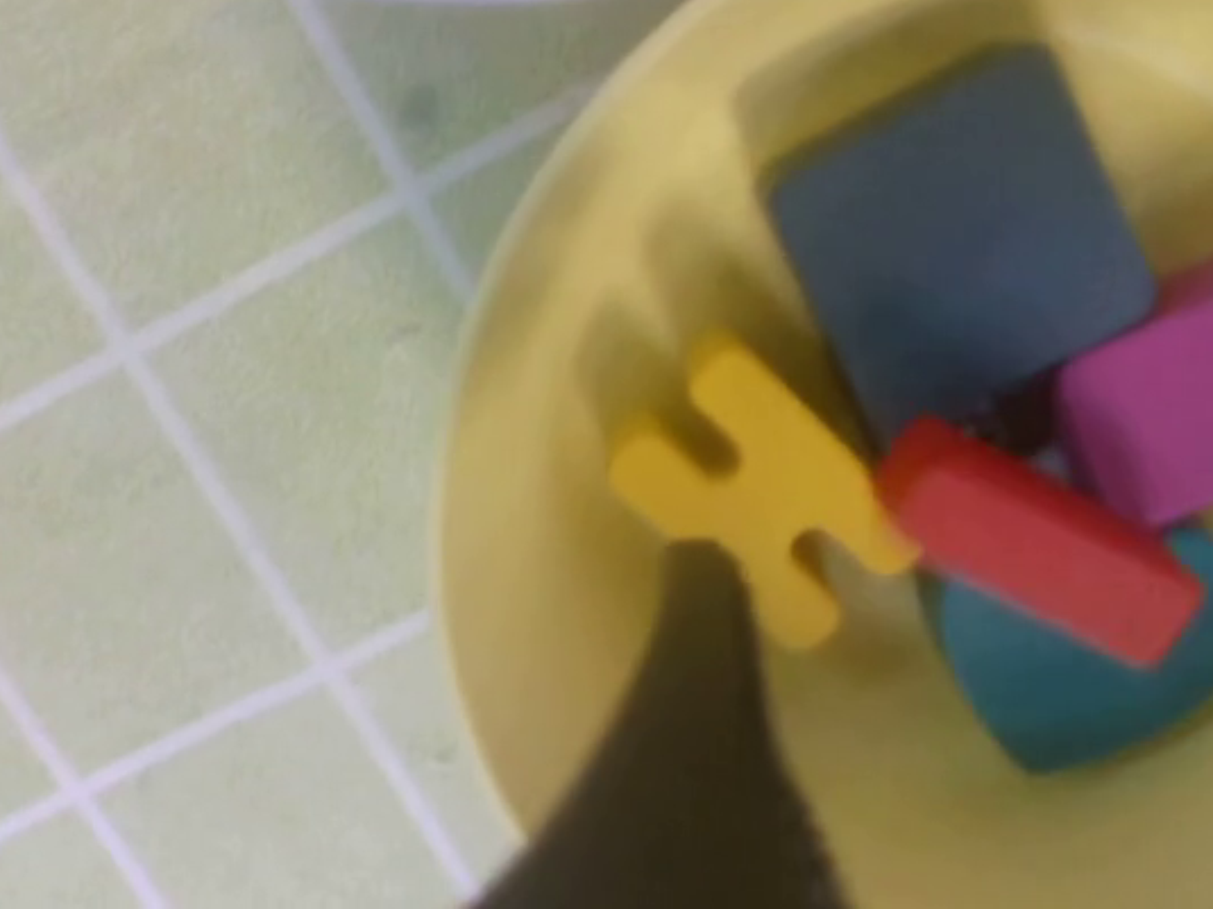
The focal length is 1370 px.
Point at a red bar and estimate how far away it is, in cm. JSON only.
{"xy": [1039, 536], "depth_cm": 14.3}
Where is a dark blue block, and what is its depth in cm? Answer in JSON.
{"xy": [962, 230], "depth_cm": 14.7}
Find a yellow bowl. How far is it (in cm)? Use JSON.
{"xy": [522, 504], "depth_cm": 14.7}
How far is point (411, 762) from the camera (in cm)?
18.5
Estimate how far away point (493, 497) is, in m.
0.14
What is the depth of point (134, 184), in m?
0.17
